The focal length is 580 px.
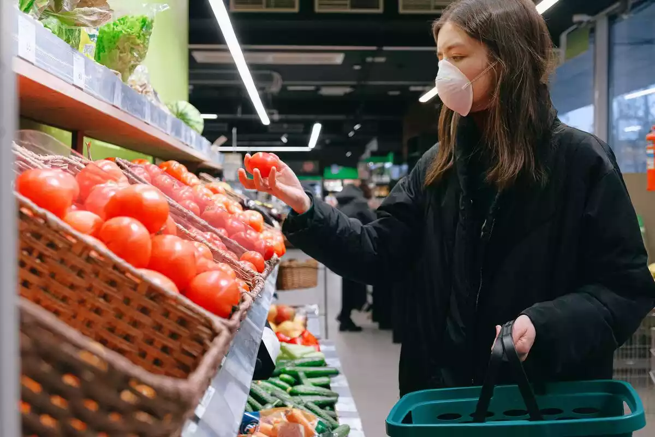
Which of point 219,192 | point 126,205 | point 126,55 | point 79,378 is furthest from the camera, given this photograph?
point 219,192

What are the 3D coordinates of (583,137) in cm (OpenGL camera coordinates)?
(66, 21, -149)

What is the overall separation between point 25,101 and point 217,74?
1267 centimetres

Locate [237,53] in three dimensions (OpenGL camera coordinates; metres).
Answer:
(-0.68, 1.25, -4.34)

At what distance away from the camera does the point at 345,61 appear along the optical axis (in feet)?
41.0

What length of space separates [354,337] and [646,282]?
579 centimetres

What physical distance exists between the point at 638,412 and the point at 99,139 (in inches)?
88.9

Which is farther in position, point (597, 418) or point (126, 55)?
point (126, 55)

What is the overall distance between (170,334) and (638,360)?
3683 mm

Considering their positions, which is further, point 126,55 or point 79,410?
point 126,55

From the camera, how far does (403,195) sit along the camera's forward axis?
1796mm

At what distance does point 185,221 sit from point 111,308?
830 millimetres

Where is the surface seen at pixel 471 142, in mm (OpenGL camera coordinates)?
(410, 216, -1641)

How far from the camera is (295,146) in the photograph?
27328 millimetres

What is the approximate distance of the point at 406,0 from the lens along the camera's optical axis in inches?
275

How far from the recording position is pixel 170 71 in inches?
177

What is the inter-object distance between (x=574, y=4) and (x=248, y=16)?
3883 mm

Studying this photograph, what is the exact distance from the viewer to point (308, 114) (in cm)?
1895

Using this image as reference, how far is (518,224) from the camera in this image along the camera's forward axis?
4.91 feet

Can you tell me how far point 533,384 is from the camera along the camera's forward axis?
1322mm

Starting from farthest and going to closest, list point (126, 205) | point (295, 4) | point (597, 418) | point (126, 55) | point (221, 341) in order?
point (295, 4), point (126, 55), point (597, 418), point (126, 205), point (221, 341)

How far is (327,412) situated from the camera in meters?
2.67

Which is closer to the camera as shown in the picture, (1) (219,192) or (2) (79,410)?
(2) (79,410)
